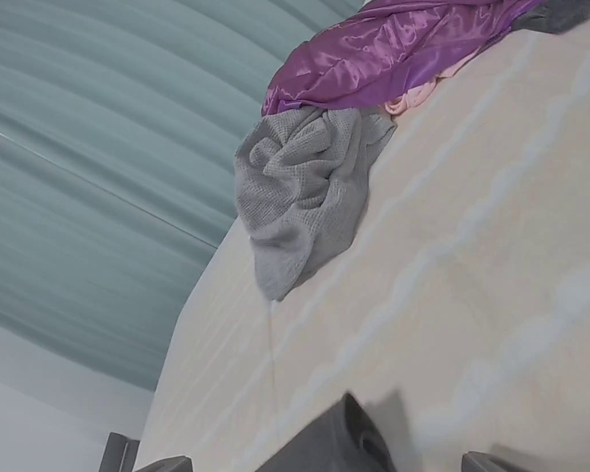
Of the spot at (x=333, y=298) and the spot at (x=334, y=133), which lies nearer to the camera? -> the spot at (x=333, y=298)
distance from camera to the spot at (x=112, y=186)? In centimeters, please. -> roughly 150.7 centimetres
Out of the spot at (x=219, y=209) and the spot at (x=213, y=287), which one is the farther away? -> the spot at (x=219, y=209)
